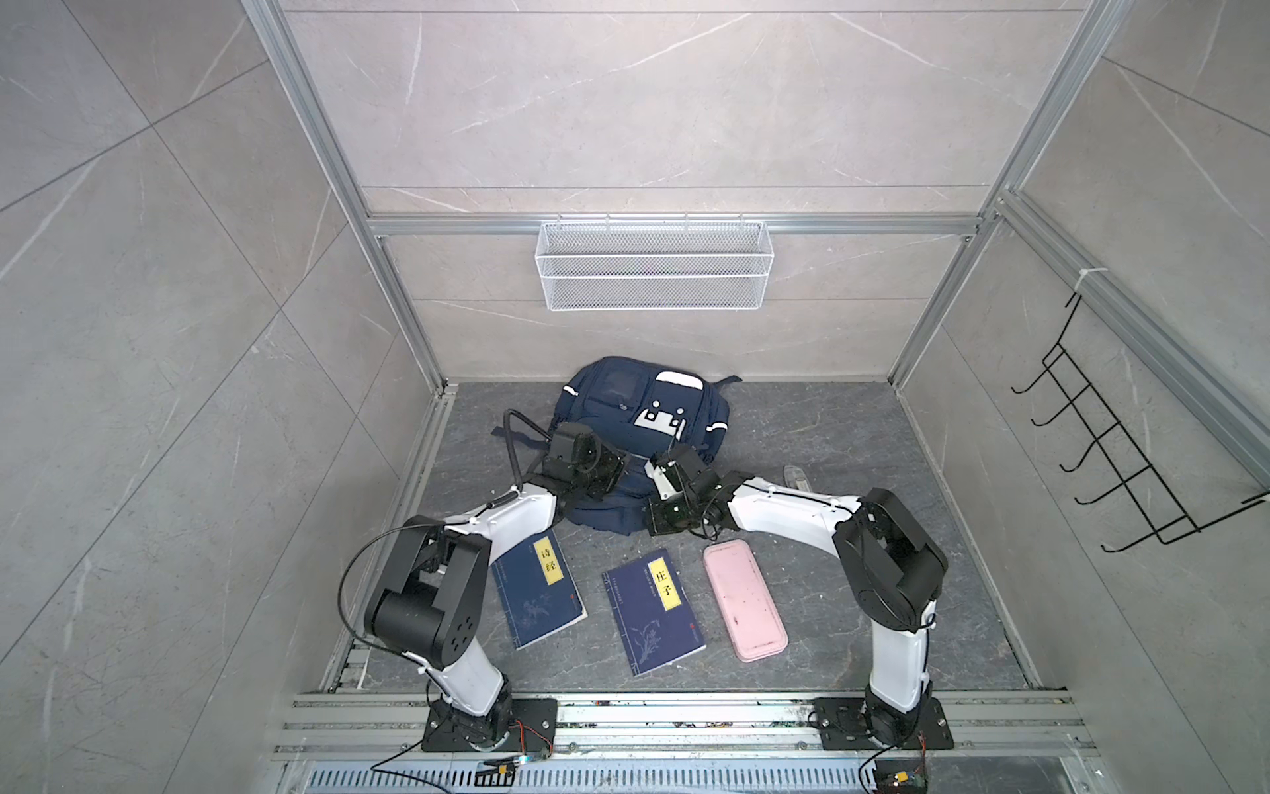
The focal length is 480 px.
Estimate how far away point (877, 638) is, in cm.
59.3
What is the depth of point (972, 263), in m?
0.990
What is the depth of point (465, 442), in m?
1.119
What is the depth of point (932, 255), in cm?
100.8
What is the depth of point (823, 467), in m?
1.074
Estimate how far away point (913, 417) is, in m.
1.228
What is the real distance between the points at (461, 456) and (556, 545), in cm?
33.0
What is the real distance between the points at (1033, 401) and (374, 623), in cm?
105.8
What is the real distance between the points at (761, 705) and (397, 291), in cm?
106.1
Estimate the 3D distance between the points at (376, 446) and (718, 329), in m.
0.800
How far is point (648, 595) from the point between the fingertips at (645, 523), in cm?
13.2
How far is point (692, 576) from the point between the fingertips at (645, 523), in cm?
13.2
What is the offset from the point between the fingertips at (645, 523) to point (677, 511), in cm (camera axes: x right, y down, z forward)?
5.3, -4.4, -12.4
